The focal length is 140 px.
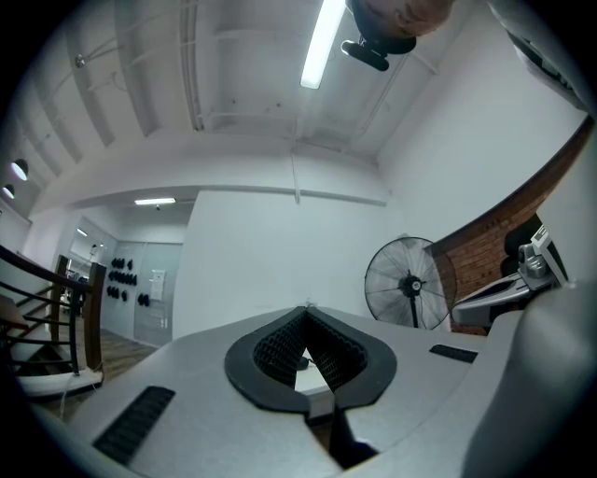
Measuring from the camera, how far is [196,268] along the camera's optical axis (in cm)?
94.8

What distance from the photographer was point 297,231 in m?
1.294

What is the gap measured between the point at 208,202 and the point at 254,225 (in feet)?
1.799

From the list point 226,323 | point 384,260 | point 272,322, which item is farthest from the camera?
point 384,260

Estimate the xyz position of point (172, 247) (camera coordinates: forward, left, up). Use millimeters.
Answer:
(2226, 2610, -186)

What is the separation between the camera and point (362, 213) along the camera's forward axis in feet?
5.288

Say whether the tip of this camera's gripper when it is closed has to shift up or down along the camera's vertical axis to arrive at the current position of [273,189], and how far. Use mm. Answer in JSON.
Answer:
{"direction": "up", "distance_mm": 571}

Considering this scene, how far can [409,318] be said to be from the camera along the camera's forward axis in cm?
91.4

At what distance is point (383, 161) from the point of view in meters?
1.956

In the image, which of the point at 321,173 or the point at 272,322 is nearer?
the point at 272,322

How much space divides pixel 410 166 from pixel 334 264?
169.0cm

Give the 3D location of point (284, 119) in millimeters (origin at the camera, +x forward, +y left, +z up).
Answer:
(1633, 248, 1694)

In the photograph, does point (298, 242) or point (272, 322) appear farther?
point (298, 242)

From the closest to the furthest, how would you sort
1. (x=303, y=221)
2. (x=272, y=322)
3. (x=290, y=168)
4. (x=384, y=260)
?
1. (x=272, y=322)
2. (x=384, y=260)
3. (x=303, y=221)
4. (x=290, y=168)

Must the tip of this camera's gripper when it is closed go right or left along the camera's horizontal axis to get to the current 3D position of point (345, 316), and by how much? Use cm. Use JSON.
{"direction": "right", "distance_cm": 2.2}

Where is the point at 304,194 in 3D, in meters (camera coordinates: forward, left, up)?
(1.504, -0.023, 0.483)

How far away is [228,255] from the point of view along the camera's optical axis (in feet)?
3.463

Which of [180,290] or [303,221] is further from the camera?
[303,221]

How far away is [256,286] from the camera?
3.320 ft

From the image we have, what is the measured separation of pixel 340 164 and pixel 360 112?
866 millimetres

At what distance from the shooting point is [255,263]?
1.081 meters

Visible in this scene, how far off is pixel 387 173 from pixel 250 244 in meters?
2.208

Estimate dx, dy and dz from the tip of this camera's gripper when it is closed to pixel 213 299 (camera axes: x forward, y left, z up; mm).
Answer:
(779, 665, -393)

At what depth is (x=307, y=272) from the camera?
1.151 m

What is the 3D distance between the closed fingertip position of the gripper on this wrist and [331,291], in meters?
1.110

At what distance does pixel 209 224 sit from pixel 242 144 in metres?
1.255

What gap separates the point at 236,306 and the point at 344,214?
4.500ft
